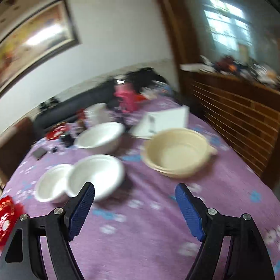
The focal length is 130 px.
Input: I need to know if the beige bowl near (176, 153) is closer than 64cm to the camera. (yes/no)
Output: yes
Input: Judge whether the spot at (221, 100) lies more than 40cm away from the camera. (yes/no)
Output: yes
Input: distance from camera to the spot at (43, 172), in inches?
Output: Depth: 15.4in.
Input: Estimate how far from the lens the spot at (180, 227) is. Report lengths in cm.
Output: Roughly 16.9cm.
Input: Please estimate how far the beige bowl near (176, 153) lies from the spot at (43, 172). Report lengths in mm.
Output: Close to 467mm.
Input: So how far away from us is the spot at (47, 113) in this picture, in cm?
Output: Somewhere near 140.9cm.
